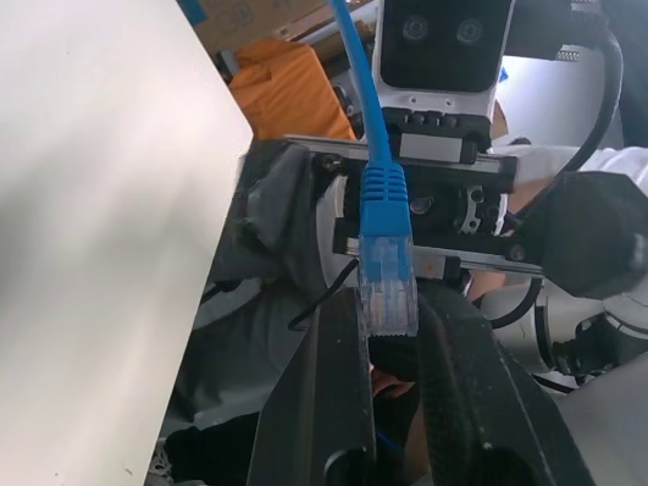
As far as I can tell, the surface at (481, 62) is 0.157 m from the camera.
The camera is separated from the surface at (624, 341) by 0.279 m.
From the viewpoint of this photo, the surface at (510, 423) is 0.060 m away.
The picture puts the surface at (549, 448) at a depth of 0.058 m.
